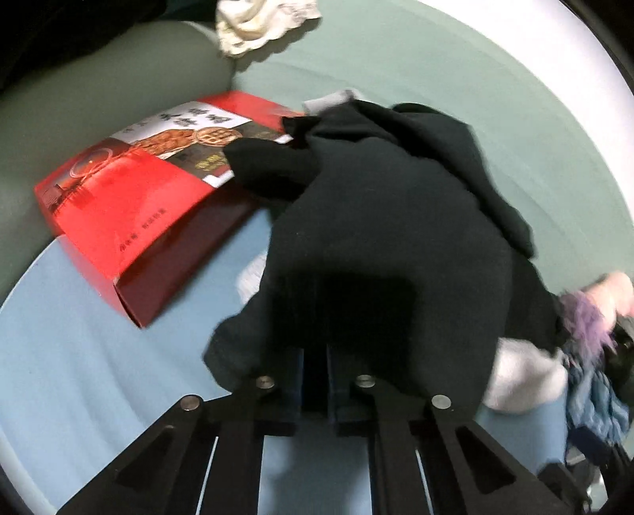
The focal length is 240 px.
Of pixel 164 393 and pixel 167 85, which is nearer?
pixel 164 393

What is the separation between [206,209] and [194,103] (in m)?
0.223

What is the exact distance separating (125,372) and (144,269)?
8.8 cm

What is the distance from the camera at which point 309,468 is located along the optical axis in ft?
0.450

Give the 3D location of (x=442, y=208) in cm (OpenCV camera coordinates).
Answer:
(7.4, -3.4, 12.3)

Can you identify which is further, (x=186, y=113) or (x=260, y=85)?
(x=260, y=85)

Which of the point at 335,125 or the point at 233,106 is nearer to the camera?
the point at 335,125

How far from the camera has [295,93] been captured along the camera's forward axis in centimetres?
33.0

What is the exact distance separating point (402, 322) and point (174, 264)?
162 mm

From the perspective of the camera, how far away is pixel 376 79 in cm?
27.8

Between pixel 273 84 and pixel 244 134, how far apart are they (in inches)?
7.64

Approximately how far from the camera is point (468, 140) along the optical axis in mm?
167

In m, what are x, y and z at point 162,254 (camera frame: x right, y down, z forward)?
(-0.104, -0.009, 0.145)

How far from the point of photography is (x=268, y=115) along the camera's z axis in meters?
0.290

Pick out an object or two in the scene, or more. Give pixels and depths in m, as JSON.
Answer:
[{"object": "red cardboard box", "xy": [131, 206], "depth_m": 0.135}]

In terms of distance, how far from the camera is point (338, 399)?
0.073 m

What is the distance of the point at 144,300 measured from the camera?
14.6 cm

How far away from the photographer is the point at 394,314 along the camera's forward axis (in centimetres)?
10.8
